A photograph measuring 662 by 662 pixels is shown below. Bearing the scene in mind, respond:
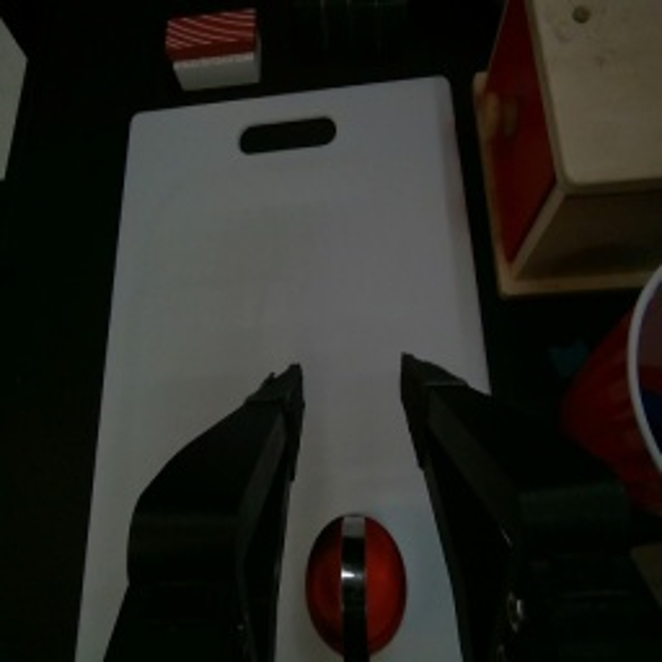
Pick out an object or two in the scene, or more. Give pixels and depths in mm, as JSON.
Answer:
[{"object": "white board", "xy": [301, 285], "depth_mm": 283}]

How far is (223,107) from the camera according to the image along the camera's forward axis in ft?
1.060

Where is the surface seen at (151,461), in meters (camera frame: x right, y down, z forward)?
(-0.117, 0.064, 0.262)

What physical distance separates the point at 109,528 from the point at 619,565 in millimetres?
273

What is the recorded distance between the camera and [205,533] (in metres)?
0.070

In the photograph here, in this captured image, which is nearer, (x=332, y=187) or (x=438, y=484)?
(x=438, y=484)

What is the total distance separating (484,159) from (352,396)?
0.535ft

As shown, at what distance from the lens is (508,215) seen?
0.267m

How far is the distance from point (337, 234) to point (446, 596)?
187 mm

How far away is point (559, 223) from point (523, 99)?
6.1cm

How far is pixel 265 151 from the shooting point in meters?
0.311

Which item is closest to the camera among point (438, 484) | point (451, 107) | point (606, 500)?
point (606, 500)

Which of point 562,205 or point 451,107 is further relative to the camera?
point 451,107

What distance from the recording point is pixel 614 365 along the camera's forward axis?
7.20 inches

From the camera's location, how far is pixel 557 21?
20.5cm

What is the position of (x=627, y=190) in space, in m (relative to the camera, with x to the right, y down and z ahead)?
(0.140, -0.050, 0.190)

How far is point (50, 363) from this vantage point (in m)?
0.284

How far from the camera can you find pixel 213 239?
0.296 m
